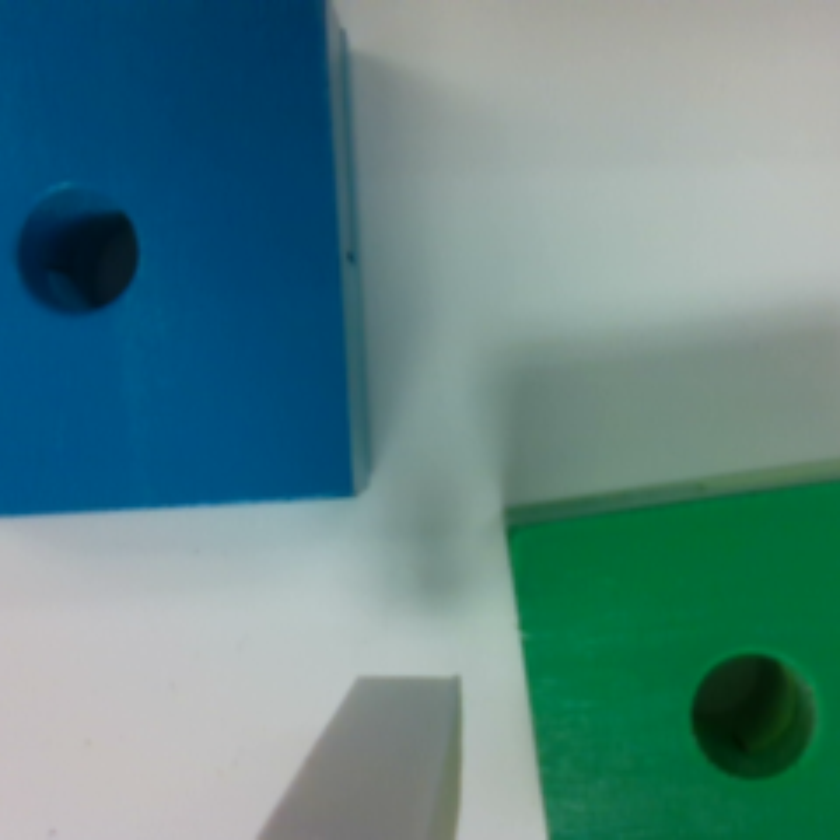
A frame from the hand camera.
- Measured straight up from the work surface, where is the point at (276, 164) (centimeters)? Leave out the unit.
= 2.8
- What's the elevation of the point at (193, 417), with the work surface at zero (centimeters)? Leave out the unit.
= 2.9
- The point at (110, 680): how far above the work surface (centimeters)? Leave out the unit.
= 0.0
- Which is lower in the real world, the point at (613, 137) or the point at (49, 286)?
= point at (613, 137)
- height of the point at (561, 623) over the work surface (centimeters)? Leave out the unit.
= 3.0
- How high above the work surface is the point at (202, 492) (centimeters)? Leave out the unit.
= 2.9
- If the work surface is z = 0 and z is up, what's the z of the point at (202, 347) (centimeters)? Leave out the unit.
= 2.9
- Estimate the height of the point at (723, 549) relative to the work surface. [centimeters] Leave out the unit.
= 3.0
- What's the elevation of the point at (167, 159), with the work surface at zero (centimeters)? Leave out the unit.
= 2.9
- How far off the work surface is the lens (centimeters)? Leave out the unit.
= 17.2
